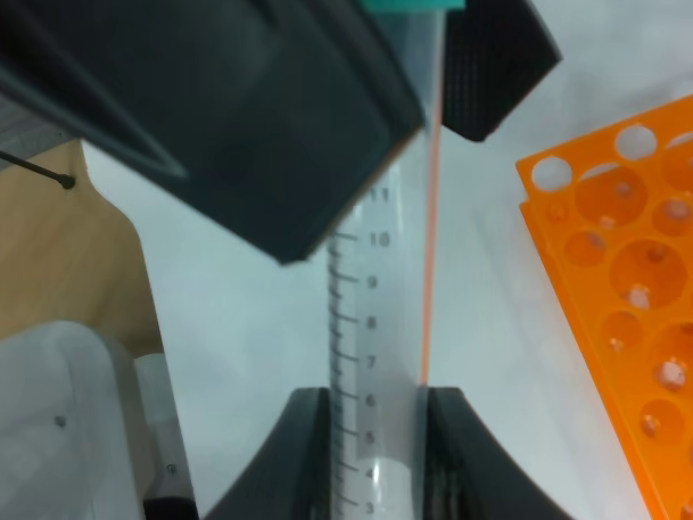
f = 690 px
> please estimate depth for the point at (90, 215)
Roughly 1.172 m
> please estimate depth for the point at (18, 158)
Roughly 1.213 m
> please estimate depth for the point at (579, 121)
Roughly 0.353 m
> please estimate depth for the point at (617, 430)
Roughly 0.293 m
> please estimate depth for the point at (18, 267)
Roughly 1.185 m
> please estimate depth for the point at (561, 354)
Roughly 0.324 m
